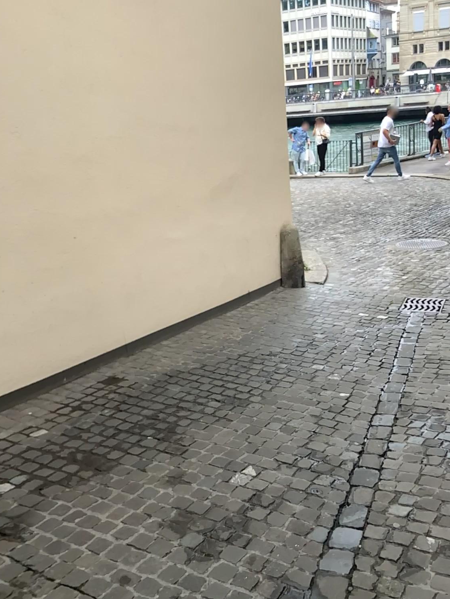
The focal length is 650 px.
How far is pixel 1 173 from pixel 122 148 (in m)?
1.09

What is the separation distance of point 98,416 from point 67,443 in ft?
1.26

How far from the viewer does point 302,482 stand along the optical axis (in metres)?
3.09

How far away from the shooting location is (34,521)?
112 inches

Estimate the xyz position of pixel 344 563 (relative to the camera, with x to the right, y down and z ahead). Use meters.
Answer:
(0.46, 1.02, 2.47)

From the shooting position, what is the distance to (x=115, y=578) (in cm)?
244

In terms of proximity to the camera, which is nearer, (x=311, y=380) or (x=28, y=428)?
(x=28, y=428)

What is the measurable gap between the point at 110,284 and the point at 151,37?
191 cm

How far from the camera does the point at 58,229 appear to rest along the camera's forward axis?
14.6ft

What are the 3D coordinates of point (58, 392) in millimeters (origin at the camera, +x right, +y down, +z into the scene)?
(-1115, 624, 4354)

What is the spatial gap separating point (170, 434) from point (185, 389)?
2.24 ft

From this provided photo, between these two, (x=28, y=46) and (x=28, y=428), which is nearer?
(x=28, y=428)

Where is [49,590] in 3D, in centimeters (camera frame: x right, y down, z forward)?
(-65, 108, 240)

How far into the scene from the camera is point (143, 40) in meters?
4.88

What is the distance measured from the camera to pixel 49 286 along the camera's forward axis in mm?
4421

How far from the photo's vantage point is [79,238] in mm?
4608

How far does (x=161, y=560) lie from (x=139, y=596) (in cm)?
21

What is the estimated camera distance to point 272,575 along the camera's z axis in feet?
7.96

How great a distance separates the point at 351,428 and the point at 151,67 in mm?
3110

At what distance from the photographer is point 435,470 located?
3.11 meters
